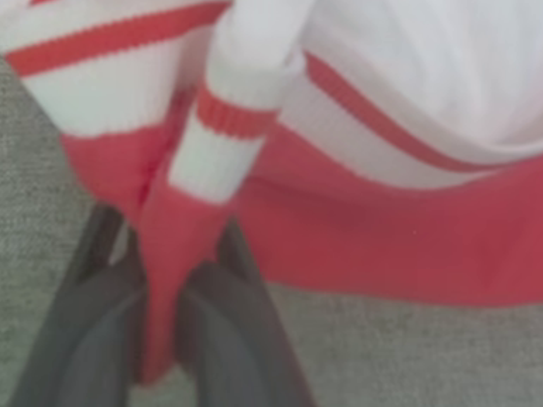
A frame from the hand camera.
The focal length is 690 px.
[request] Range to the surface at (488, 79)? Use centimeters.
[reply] 11.4
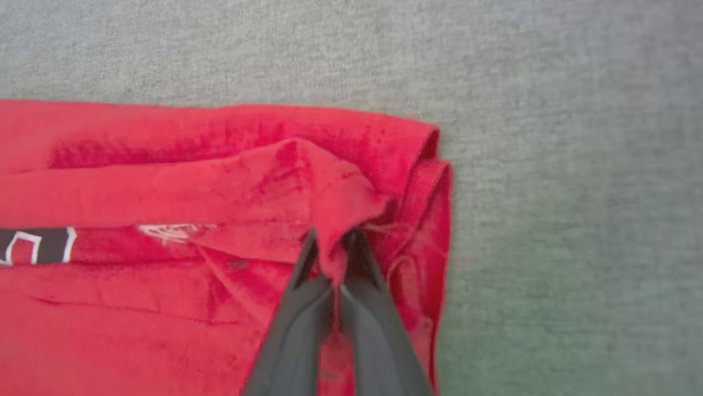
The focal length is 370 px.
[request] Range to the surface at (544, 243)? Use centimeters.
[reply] 10.0
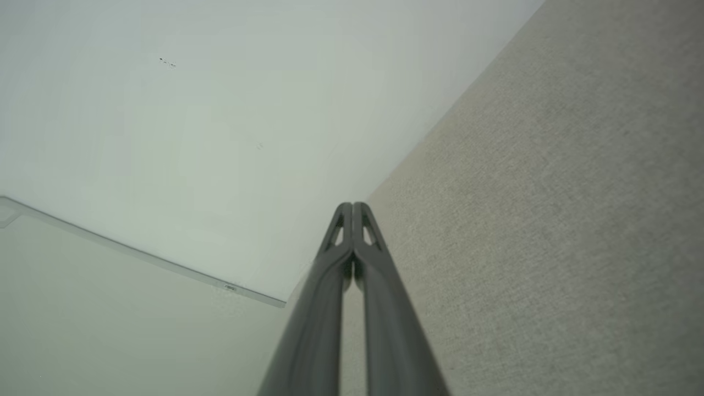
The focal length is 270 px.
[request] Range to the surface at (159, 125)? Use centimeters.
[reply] 65.9
